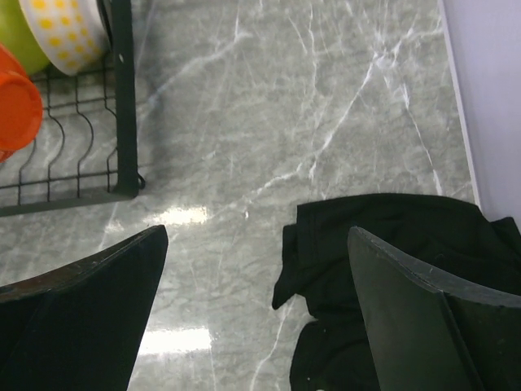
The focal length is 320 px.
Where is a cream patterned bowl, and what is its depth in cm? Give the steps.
Location: (67, 30)
Edge pixels: (37, 40), (101, 21)
Size in pixels = sqrt((101 - 37)**2 + (40 - 21)**2) = 67 px
Real size ~ 6.4 cm
Distance = focal length * real size / size in pixels = 320 * 6.4 / 67 = 30.6 cm
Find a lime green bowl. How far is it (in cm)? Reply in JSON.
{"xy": [17, 38], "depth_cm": 33.0}
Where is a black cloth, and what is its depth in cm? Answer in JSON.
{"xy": [444, 231], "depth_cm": 33.6}
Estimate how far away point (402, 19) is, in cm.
39.6
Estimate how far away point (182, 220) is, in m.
0.38
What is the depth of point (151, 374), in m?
0.35
